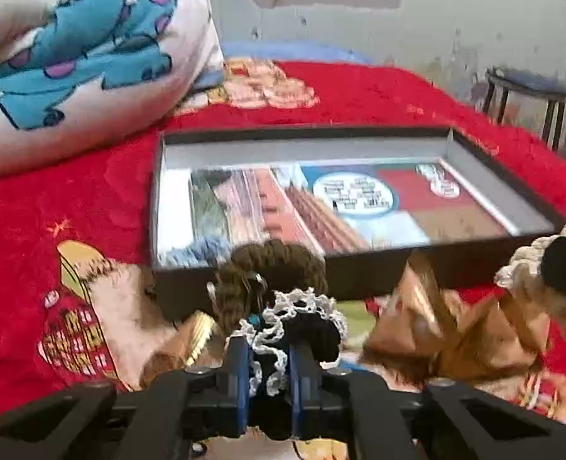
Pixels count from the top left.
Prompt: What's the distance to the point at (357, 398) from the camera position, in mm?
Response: Looks like 91 mm.

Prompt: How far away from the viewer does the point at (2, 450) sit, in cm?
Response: I'd estimate 6.0 cm.

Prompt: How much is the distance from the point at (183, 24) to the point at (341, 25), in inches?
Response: They're about 38.1 in apart.

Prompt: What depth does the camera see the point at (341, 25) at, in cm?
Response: I'd say 135.4 cm.

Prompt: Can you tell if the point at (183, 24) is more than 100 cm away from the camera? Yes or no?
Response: No

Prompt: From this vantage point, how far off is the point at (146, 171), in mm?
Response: About 454 mm from the camera.

